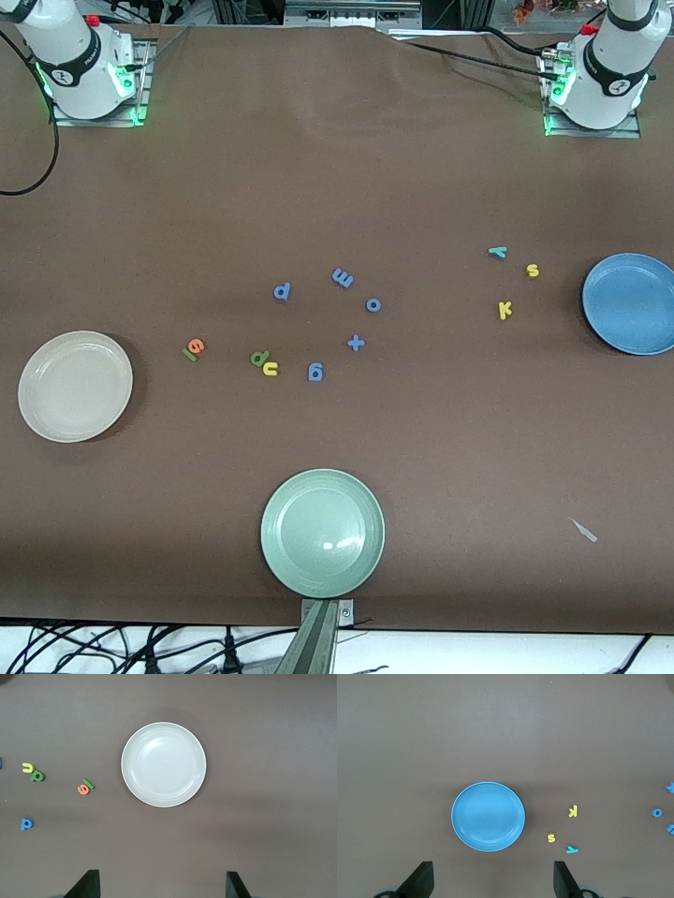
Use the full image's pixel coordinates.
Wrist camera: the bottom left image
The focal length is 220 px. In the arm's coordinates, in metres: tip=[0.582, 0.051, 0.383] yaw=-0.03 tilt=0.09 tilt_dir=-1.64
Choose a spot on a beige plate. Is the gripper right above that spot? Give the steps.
Beige plate: pixel (163, 764)
Spot straight below the gripper: (173, 790)
Gap right in the picture: about -0.023 m
Gap up in the picture: about 0.064 m
Picture right, in the arm's axes = (cos(yaw), sin(yaw)) = (cos(-0.03), sin(-0.03)) = (1.000, -0.030)
Picture up, in the arm's axes = (-sin(yaw), cos(yaw)) = (0.030, 1.000)
Move = gap right * picture right + gap up * picture up = -0.023 * (1.000, -0.030) + 0.064 * (0.030, 1.000) = (-0.021, 0.065) m
Goal = tip + move = (0.582, 0.051) + (-0.021, 0.065) = (0.561, 0.116) m
Length of the move = sqrt((-0.021)^2 + 0.065^2) = 0.068 m
Lined up (within 0.02 m)? 0.068 >= 0.02, so no
